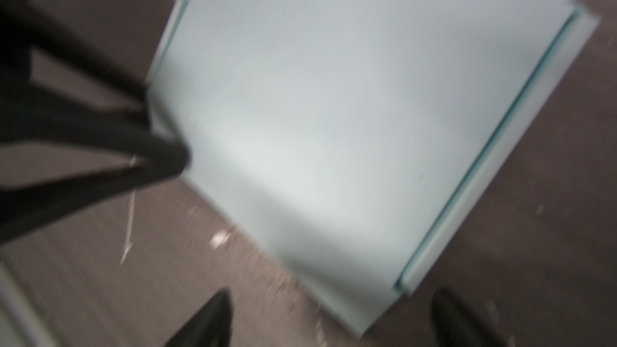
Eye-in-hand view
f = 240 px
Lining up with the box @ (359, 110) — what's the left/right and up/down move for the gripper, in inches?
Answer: right by 0.5 inches, then up by 2.4 inches
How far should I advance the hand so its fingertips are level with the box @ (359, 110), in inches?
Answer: 1.3 inches
